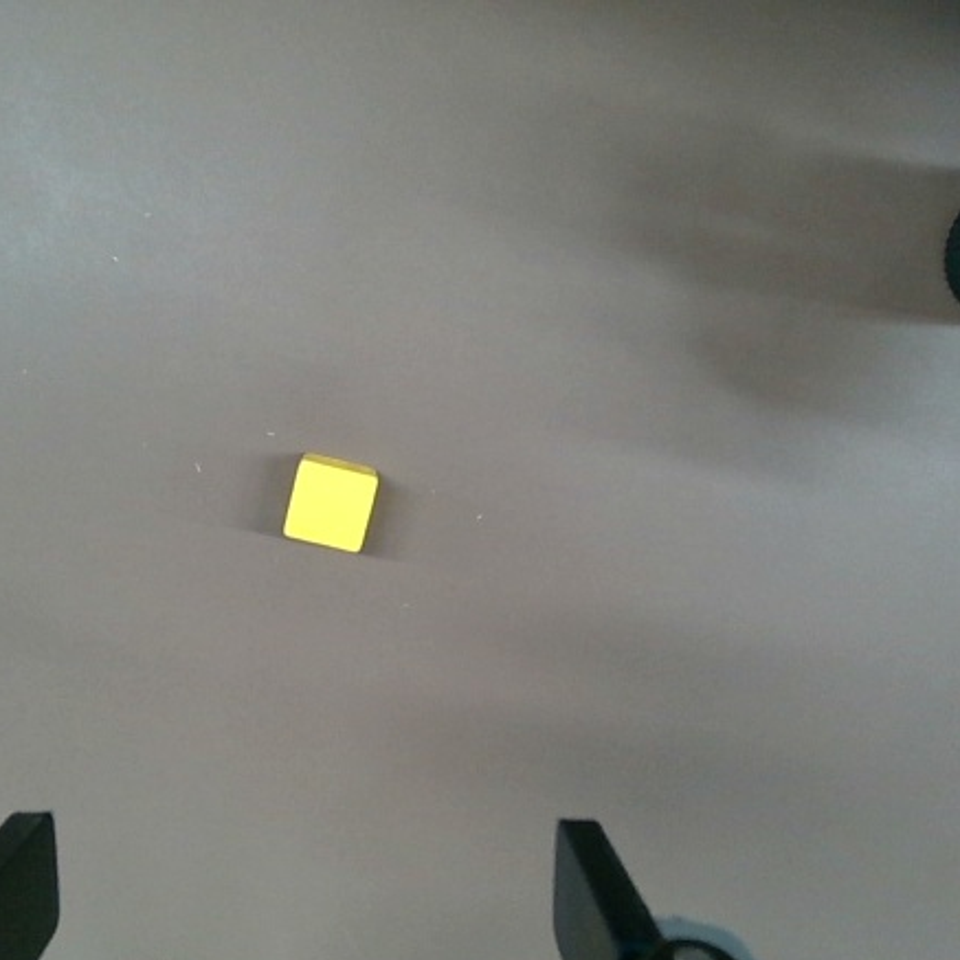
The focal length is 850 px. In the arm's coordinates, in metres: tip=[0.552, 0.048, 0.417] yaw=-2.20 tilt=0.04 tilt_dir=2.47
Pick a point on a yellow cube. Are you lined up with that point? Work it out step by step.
Yellow cube: pixel (332, 493)
Going straight down, the gripper lands at: (348, 534)
Offset right in the image ≈ -0.009 m
Offset up in the image ≈ 0.027 m
Image right, in the arm's axes = (cos(yaw), sin(yaw)) = (cos(-2.20), sin(-2.20)) = (-0.589, -0.808)
Image up, in the arm's axes = (-sin(yaw), cos(yaw)) = (0.808, -0.589)
Move = offset right × image right + offset up × image up = -0.009 × (-0.589, -0.808) + 0.027 × (0.808, -0.589) = (0.027, -0.009) m
Target = tip + move = (0.552, 0.048) + (0.027, -0.009) = (0.579, 0.039) m
Distance to move = √(0.027² + (-0.009)²) = 0.028 m
Lined up (within 0.02 m)? 0.028 ≥ 0.02, so no
